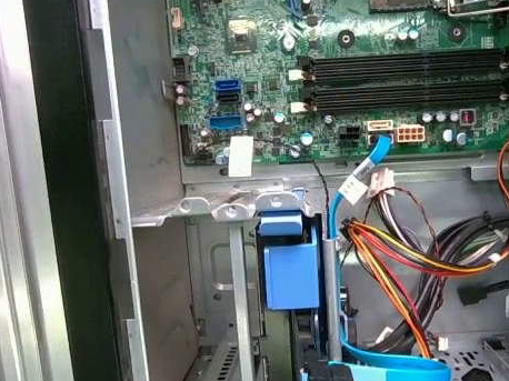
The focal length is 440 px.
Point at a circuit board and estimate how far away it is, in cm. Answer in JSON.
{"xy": [257, 8], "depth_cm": 29.8}
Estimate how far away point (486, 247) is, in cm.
28.8
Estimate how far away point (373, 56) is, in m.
0.296
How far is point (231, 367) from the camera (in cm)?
29.3
